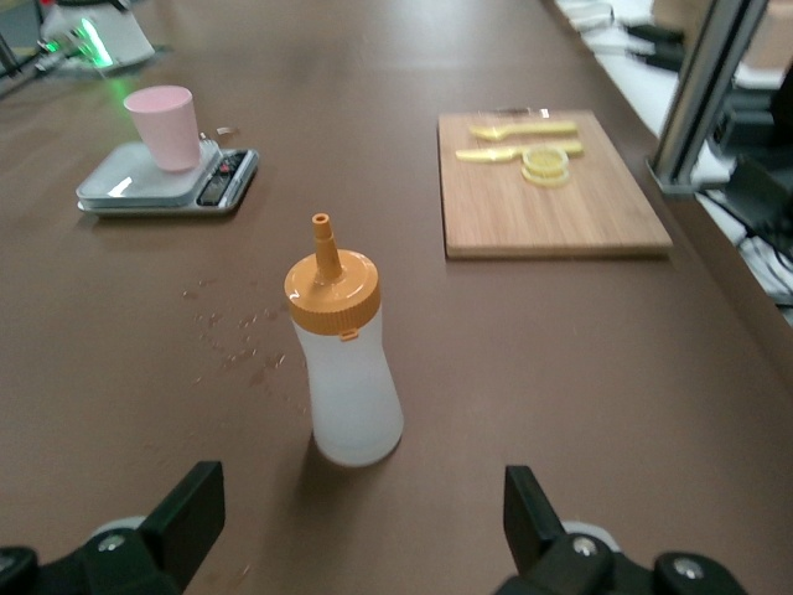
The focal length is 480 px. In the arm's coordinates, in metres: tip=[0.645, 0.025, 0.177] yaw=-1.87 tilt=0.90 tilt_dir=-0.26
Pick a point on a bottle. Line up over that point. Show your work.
Bottle: pixel (347, 361)
Where the gripper would land: below the image
Gap right in the image ≈ -0.023 m
Gap up in the image ≈ 0.104 m
Image right, in the arm's axes = (cos(yaw), sin(yaw)) = (cos(-1.87), sin(-1.87)) = (-0.295, -0.956)
Image up, in the arm's axes = (-sin(yaw), cos(yaw)) = (0.956, -0.295)
Move = gap right × image right + gap up × image up = -0.023 × (-0.295, -0.956) + 0.104 × (0.956, -0.295) = (0.106, -0.009) m
New position = tip + move = (0.645, 0.025) + (0.106, -0.009) = (0.751, 0.016) m
Length of the move = √(0.106² + (-0.009)²) = 0.106 m
Lined up before moving (within 0.02 m)? 0.106 ≥ 0.02, so no
